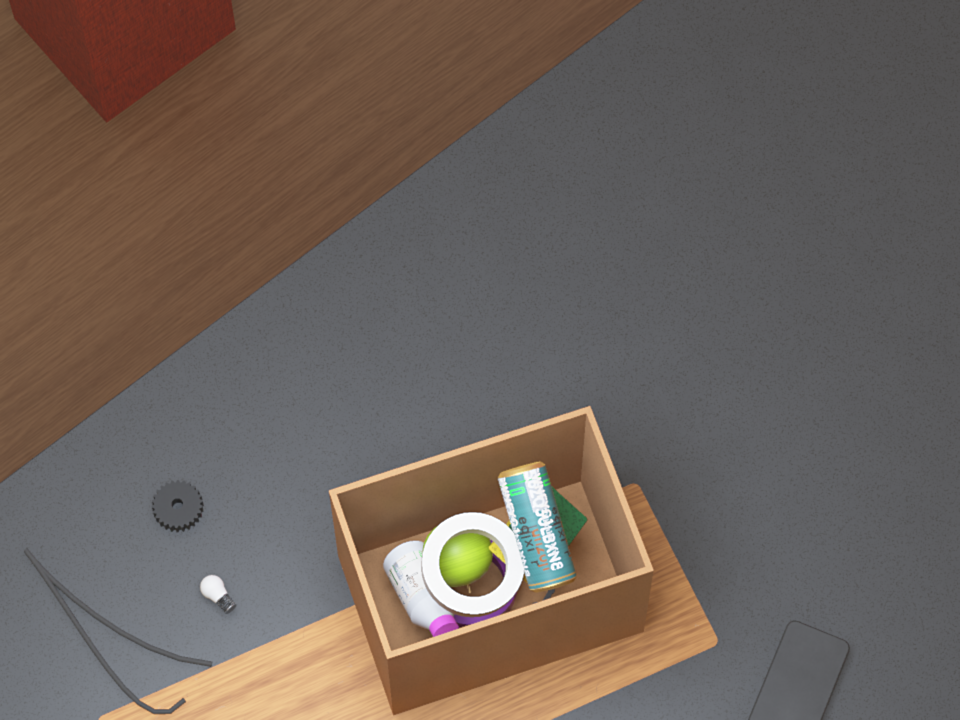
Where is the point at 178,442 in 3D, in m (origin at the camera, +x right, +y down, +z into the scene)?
(-0.351, 0.096, 3.524)

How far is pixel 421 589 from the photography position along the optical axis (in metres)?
3.356

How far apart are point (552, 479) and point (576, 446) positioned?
0.287 ft

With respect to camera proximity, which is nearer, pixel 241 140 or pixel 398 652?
pixel 398 652

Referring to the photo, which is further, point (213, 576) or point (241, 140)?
point (241, 140)

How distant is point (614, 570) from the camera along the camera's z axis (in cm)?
345.9

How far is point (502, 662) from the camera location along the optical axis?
3353 mm

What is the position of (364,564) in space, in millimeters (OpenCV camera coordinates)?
(-132, 234, 3463)

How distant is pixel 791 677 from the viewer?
11.173ft

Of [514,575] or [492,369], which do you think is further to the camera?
[492,369]

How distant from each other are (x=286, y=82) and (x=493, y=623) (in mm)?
1522

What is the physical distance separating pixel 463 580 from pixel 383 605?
0.498ft

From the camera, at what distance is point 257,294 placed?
11.796 feet

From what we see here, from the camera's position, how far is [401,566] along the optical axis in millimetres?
3383

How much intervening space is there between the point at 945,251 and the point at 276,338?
80.5cm

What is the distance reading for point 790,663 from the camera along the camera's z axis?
341.2cm

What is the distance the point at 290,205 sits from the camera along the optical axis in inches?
175.22

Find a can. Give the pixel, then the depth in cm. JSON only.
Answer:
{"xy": [537, 527], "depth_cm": 324.2}
